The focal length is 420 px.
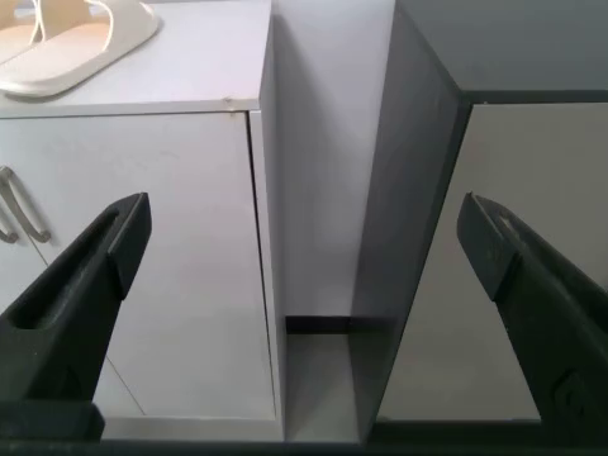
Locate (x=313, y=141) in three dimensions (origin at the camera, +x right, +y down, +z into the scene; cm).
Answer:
(1.5, -15.6, 74.6)

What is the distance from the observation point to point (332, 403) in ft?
3.119

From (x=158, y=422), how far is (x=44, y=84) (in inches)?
30.31

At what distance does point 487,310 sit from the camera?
22.68 inches

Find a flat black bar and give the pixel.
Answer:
[17,416]

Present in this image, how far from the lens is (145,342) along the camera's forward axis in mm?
719

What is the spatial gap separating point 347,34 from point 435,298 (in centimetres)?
40.1

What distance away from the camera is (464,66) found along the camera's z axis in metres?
0.396

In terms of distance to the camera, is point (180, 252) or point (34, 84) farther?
point (180, 252)

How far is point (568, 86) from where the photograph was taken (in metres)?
0.372

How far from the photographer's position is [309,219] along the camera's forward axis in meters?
0.880

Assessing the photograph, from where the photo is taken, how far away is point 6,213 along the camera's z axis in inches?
18.69

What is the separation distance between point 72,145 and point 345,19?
0.419 meters

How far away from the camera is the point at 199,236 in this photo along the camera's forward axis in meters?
0.511

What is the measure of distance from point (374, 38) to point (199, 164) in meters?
0.363

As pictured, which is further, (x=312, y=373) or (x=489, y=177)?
(x=312, y=373)

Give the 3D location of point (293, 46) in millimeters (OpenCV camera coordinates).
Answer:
(-18, -276, 628)

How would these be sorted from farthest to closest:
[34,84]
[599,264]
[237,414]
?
[237,414] → [599,264] → [34,84]
